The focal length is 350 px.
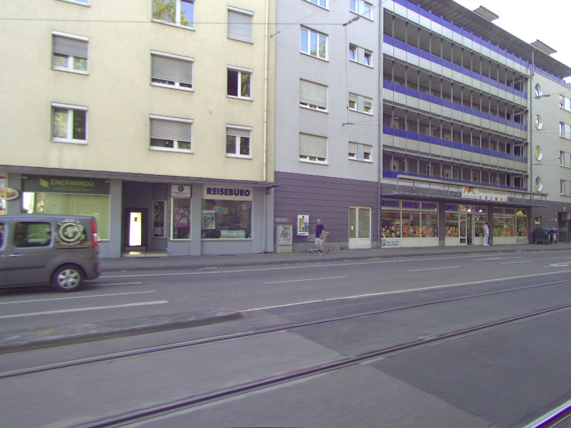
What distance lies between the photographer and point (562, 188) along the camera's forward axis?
37091 mm

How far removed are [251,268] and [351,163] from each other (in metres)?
10.9

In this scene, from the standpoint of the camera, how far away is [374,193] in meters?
21.7

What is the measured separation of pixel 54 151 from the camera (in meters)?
13.3

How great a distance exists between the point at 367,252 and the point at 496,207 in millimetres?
18344

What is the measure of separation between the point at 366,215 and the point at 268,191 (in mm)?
7204

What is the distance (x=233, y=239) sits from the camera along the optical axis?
1669cm

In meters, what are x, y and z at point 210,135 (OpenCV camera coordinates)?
(-3.51, -3.47, 16.10)

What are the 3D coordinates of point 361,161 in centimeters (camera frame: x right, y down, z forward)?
(447, -298, 2112)

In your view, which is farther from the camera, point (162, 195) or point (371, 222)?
point (371, 222)

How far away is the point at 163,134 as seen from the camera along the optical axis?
1528cm

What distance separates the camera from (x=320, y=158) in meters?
19.5

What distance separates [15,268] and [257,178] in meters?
9.84

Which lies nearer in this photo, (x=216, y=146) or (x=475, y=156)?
(x=216, y=146)

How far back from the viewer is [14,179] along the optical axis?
502 inches

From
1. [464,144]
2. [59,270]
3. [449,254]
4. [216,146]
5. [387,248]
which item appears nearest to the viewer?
[59,270]

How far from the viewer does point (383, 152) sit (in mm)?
24938

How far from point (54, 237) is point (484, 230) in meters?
28.9

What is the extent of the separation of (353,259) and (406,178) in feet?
33.3

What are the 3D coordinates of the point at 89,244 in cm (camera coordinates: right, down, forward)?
(-468, 70, 813)

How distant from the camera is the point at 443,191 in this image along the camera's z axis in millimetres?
23520

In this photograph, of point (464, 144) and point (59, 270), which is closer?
point (59, 270)

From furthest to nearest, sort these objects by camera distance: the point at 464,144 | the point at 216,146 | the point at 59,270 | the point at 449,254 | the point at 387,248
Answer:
the point at 464,144 → the point at 387,248 → the point at 449,254 → the point at 216,146 → the point at 59,270
